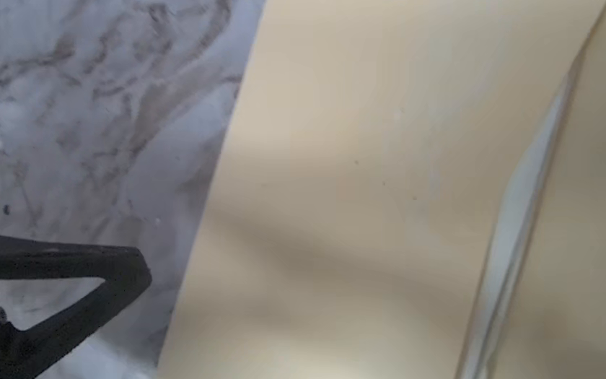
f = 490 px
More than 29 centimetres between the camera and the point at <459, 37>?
No
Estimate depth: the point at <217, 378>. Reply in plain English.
The point at <217, 378> lies at roughly 16.7 centimetres from the camera.
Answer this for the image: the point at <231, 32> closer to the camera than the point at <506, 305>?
No
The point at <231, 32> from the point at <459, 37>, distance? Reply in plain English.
Going straight from the point at <231, 32> to the point at <459, 37> covers 8.0 centimetres.
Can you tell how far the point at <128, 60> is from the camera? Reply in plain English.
Measured from the camera, the point at <128, 60> is 20.4 centimetres away.
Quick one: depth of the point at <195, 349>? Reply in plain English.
The point at <195, 349> appears at a camera distance of 17.4 centimetres.
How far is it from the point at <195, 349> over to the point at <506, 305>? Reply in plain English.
A straight line from the point at <195, 349> to the point at <506, 305> would be 10.5 centimetres long.
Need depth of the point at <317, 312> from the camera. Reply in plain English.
The camera sees the point at <317, 312> at a depth of 14.9 centimetres.
